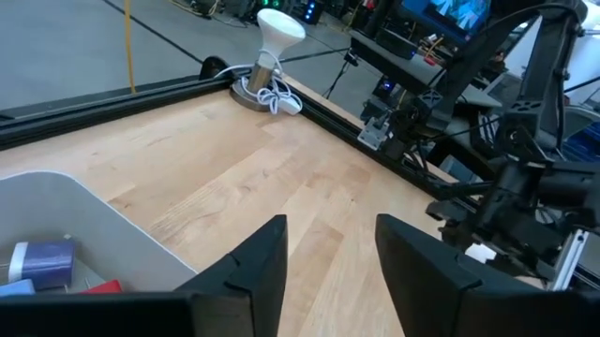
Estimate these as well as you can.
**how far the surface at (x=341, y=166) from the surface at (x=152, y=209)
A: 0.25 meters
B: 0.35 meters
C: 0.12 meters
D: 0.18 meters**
B

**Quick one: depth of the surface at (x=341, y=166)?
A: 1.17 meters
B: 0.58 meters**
B

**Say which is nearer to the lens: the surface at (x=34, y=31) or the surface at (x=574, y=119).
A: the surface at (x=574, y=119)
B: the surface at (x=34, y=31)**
A

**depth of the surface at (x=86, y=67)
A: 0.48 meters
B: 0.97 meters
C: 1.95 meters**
C

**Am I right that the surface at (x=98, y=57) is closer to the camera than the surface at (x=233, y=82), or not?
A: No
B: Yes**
A

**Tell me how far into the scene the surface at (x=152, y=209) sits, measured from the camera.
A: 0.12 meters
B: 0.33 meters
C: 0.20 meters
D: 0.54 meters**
B

